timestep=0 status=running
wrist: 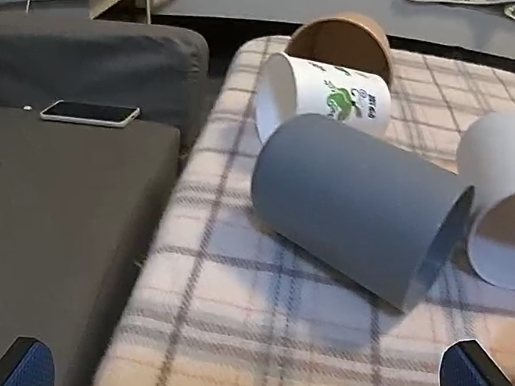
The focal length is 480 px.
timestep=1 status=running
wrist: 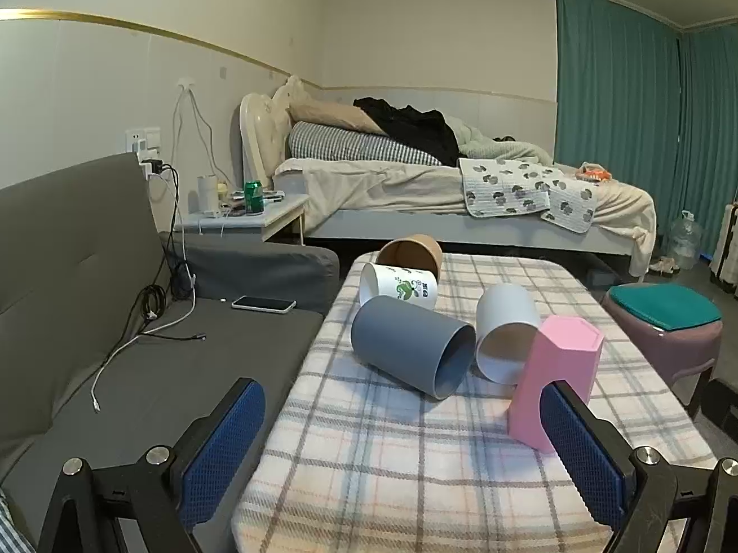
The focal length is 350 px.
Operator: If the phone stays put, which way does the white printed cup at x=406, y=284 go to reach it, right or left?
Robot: Left
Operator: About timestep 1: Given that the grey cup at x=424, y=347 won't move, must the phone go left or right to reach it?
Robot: Right
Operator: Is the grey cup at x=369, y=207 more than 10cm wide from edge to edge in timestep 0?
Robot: No
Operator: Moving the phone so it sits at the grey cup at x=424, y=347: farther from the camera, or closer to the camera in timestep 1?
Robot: Closer
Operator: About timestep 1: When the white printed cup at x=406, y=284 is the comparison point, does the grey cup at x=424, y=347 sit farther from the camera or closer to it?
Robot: Closer
